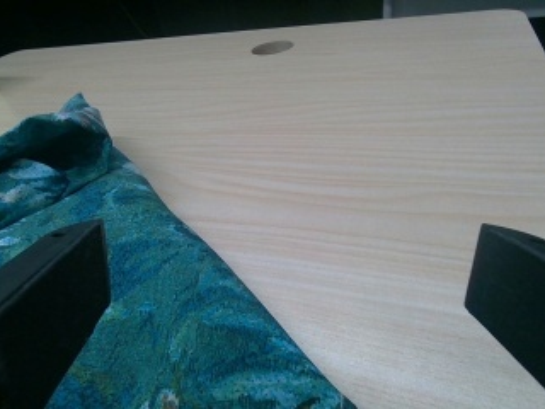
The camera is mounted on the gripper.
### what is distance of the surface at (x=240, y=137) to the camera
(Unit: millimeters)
269 millimeters

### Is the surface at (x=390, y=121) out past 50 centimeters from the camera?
no

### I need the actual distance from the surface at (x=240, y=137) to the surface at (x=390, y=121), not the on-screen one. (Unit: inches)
4.1 inches

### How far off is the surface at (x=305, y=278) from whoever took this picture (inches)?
6.4 inches

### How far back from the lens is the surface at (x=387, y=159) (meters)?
0.220 meters

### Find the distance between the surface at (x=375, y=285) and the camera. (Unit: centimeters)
15.5 centimeters

